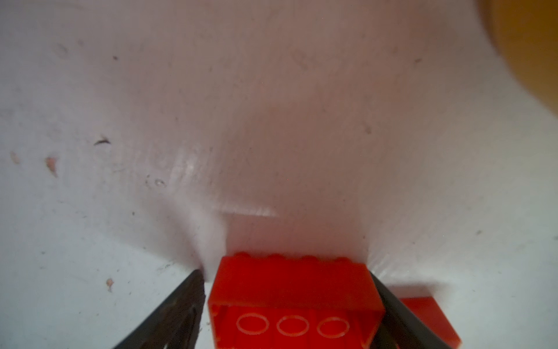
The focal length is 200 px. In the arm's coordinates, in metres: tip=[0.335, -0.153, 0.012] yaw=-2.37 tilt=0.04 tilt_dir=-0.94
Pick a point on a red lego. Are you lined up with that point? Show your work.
Red lego: at (294, 290)
Going straight down, the gripper lands at: (279, 284)
Offset right in the picture: about 0.006 m
Offset up in the picture: about 0.016 m, ignoring height (the point only appears below the landing spot because of the viewpoint)
Picture right, in the arm's axes = (cos(yaw), sin(yaw)) = (cos(-2.37), sin(-2.37)) = (-0.717, -0.697)
Picture up, in the arm's axes = (-sin(yaw), cos(yaw)) = (0.697, -0.717)
Move = offset right * picture right + offset up * picture up = 0.006 * (-0.717, -0.697) + 0.016 * (0.697, -0.717) = (0.007, -0.016) m
Target = tip + move = (0.335, -0.153) + (0.007, -0.016) = (0.342, -0.169) m
Distance to move = sqrt(0.007^2 + (-0.016)^2) = 0.017 m
Lined up (within 0.02 m)? 0.017 < 0.02, so yes
